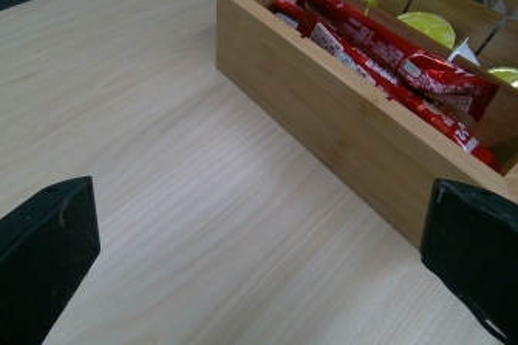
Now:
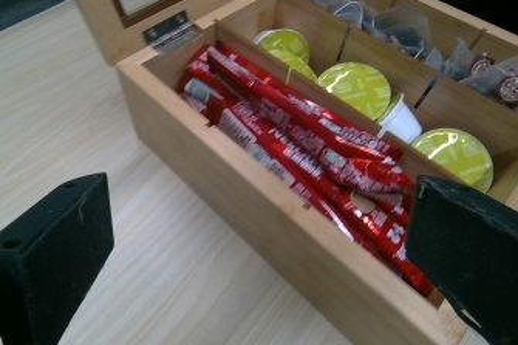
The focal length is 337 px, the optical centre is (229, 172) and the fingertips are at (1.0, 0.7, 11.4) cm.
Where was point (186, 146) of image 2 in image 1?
[276, 59]
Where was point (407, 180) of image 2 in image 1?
[479, 80]
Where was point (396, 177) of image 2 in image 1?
[469, 79]
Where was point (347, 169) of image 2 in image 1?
[422, 78]
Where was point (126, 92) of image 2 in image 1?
[219, 16]
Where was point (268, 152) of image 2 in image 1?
[353, 59]
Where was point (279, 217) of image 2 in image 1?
[362, 108]
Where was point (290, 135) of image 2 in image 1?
[371, 51]
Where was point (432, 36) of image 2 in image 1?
out of view
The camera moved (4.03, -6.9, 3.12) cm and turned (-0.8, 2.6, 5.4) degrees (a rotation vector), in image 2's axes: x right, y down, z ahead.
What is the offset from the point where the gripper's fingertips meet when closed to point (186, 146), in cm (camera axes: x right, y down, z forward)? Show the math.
In image 1: (276, 59)
Lens distortion: small
With the camera's turn undone = (276, 59) rotated by (0.8, -2.6, -5.4) degrees = (250, 51)
Disparity in y = 51 - 146 = -95 px
Pixels from centre = 51 - 172 = -121 px
Depth = (focal length * move down - pixels from centre * move ahead) / disparity = (337 * (-6.9) - (-121) * 3.12) / (-95) = (-2325.3 - (-377.52)) / (-95) = -1947.78 / (-95) = 20.5 cm
Right of the camera = (x - centre x) * depth / focal length = (186 - 229) * 20.5 / 337 = -2.6 cm
Down from the camera = (y - centre y) * depth / focal length = (146 - 172) * 20.5 / 337 = -1.6 cm
From the fingertips = (right, down, depth) - fingertips = (-2.6, -1.6, 20.5) - (1.0, 0.7, 11.4) = (-3.6, -2.3, 9.1) cm
Between the fingers? no
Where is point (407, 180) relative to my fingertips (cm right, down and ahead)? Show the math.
In image 1: (479, 80)
Lens distortion: small
With the camera's turn undone = (479, 80) rotated by (0.8, -2.6, -5.4) degrees = (447, 56)
Disparity in y = 56 - 180 = -124 px
Pixels from centre = 56 - 172 = -116 px
Depth = (focal length * move down - pixels from centre * move ahead) / disparity = (337 * (-6.9) - (-116) * 3.12) / (-124) = (-2325.3 - (-361.92)) / (-124) = -1963.38 / (-124) = 15.8 cm
Right of the camera = (x - centre x) * depth / focal length = (407 - 229) * 15.8 / 337 = 8.3 cm
Down from the camera = (y - centre y) * depth / focal length = (180 - 172) * 15.8 / 337 = 0.4 cm
From the fingertips = (right, down, depth) - fingertips = (8.3, 0.4, 15.8) - (1.0, 0.7, 11.4) = (7.3, -0.3, 4.4) cm
Between the fingers? no
